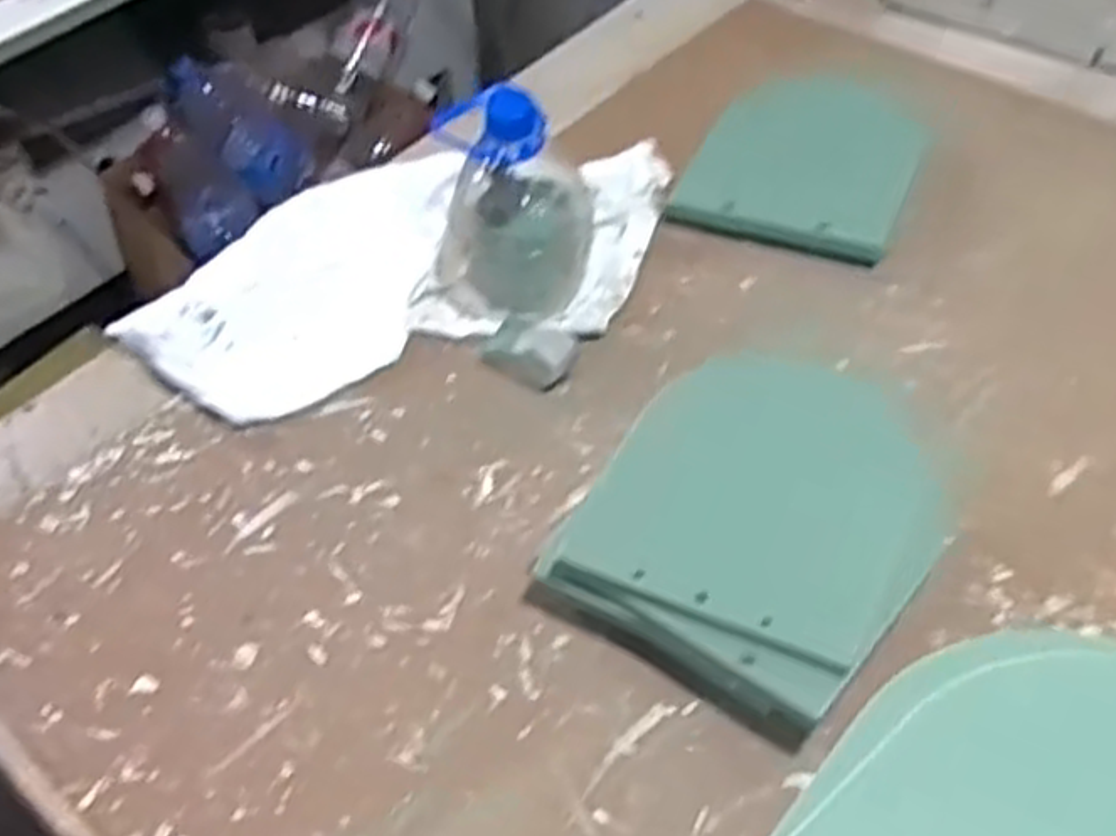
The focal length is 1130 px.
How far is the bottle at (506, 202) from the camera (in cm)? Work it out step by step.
Edge pixels: (533, 97), (482, 312)
Actual size ≈ 14.2 cm
Size in the image = √((533 - 482)² + (312 - 97)²) = 221 px
Distance from the camera = focal length × actual size / size in the image = 1130 × 14.2 / 221 = 72.6 cm
